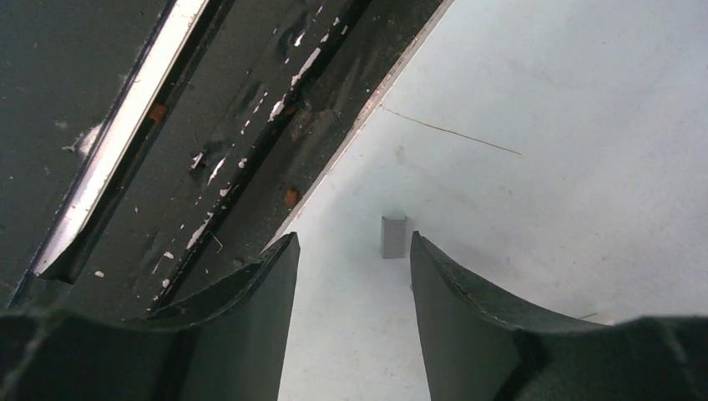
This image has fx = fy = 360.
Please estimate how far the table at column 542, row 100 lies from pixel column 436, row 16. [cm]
Close to 6.5cm.

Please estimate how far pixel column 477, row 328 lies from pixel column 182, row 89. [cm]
Close to 15.6cm.

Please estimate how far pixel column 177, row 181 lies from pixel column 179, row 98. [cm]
Close to 3.9cm.

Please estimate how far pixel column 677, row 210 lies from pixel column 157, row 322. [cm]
Close to 25.2cm.

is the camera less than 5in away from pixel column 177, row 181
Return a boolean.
False

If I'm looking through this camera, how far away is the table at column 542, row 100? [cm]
Maybe 17.3cm.

